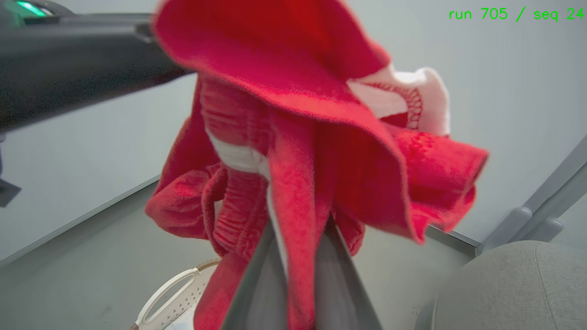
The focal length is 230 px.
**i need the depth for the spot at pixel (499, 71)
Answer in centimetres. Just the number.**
50.1

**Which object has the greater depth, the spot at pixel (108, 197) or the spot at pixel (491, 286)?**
spot at pixel (108, 197)

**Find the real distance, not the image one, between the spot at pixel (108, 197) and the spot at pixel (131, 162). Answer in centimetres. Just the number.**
13.6

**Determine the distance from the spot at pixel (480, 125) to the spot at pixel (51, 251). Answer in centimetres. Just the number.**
127.0

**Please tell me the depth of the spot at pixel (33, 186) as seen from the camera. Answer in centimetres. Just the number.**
56.7

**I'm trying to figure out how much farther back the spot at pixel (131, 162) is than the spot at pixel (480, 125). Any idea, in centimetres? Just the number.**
18.8

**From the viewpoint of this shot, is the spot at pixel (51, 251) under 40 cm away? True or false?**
False.

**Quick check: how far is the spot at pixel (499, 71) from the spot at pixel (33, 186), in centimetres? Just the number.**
117.0

